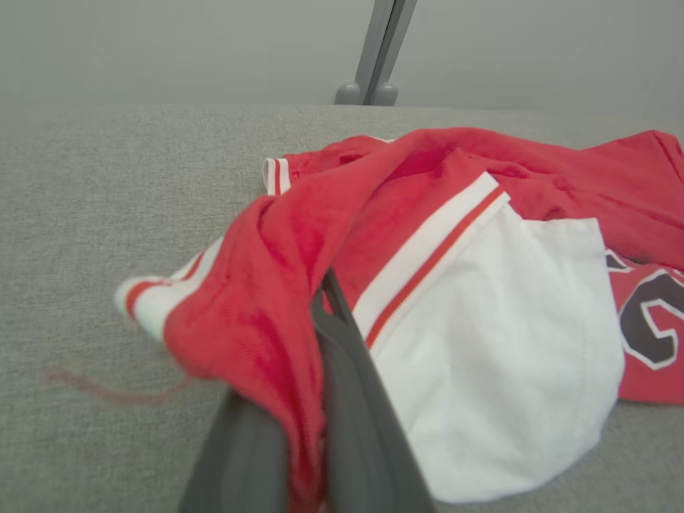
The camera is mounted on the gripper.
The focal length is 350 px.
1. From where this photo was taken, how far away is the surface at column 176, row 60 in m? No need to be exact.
0.46 m
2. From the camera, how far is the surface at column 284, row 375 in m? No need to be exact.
0.07 m
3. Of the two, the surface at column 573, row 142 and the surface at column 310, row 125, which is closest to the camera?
The surface at column 310, row 125
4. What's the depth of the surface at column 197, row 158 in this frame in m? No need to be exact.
0.21 m
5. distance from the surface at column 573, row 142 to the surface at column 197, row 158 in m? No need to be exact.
0.33 m
